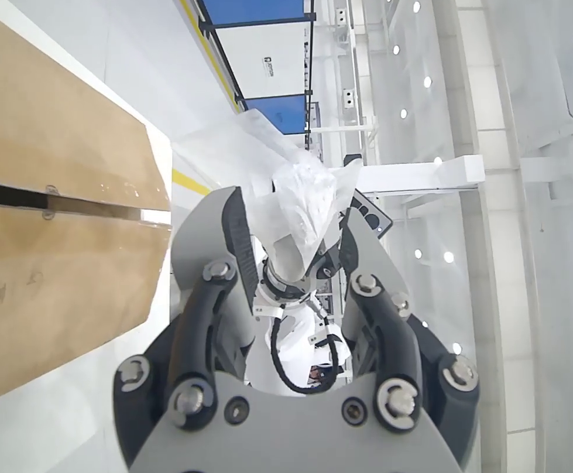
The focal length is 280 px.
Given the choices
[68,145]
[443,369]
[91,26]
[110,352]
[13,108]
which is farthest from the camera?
[91,26]

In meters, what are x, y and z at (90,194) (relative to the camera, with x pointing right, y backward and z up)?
(-0.149, -0.211, 0.032)

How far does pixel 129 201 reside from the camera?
0.256 meters

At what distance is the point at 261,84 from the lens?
3532 millimetres

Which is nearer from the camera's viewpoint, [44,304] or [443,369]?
[443,369]

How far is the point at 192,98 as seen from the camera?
241.0 cm

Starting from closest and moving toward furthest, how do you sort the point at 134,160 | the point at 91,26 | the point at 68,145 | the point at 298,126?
the point at 68,145 < the point at 134,160 < the point at 91,26 < the point at 298,126

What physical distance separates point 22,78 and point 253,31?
10.264ft

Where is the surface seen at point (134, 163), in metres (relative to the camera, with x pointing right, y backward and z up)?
(-0.157, -0.285, 0.075)

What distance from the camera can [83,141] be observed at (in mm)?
219

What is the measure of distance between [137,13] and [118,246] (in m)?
2.027

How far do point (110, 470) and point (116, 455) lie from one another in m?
0.062

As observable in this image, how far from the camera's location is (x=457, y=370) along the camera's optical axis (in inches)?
2.96

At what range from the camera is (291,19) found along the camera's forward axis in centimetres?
246.6

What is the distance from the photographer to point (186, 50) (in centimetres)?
225.8

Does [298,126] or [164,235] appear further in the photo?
[298,126]

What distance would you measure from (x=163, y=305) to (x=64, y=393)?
305 millimetres

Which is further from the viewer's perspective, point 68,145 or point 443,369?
point 68,145

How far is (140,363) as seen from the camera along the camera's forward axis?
78mm

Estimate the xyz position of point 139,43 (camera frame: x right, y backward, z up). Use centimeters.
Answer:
(-90.5, -159.4, 117.5)

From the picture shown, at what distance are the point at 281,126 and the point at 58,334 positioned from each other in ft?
16.475

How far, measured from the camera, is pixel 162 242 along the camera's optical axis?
0.322 meters

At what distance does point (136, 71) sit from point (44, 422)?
5.961ft
